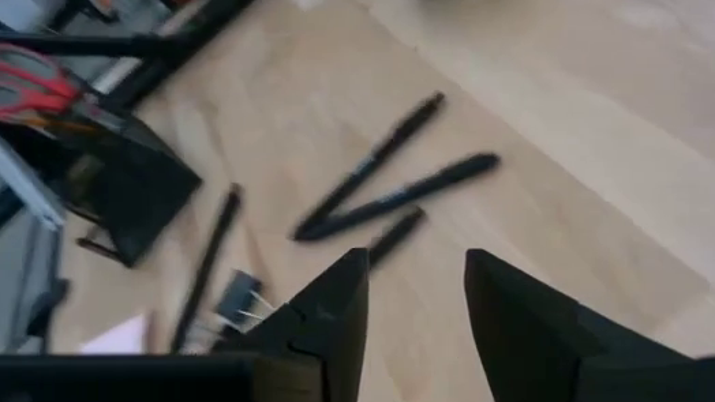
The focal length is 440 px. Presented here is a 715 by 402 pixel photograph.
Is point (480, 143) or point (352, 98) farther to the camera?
point (352, 98)

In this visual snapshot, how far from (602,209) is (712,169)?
0.163ft

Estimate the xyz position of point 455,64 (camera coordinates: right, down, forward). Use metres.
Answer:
(0.071, -0.099, 0.316)

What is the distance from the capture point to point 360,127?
0.337 m

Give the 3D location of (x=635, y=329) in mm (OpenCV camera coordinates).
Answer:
(117, 54, 182)

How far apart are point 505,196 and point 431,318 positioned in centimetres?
7.8

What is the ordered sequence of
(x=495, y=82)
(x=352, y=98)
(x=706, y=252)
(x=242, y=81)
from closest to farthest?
1. (x=706, y=252)
2. (x=495, y=82)
3. (x=352, y=98)
4. (x=242, y=81)

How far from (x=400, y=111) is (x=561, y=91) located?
0.111m

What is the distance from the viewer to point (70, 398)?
3.6cm

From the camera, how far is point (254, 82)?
1.503 ft

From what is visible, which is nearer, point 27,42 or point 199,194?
point 199,194

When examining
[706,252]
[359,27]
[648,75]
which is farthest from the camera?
[359,27]

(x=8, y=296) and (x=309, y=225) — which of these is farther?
(x=8, y=296)

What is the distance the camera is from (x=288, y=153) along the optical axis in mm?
370

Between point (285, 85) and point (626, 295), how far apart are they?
1.103ft

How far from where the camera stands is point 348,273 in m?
0.089

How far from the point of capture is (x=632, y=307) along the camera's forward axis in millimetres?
186

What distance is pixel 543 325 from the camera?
0.214 feet

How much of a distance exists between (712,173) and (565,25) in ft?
0.451

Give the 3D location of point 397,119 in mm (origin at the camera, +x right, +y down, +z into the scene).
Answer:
(30, -60, 320)

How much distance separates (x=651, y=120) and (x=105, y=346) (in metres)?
0.417

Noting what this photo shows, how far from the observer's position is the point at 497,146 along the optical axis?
0.264m

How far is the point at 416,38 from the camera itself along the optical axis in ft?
1.165
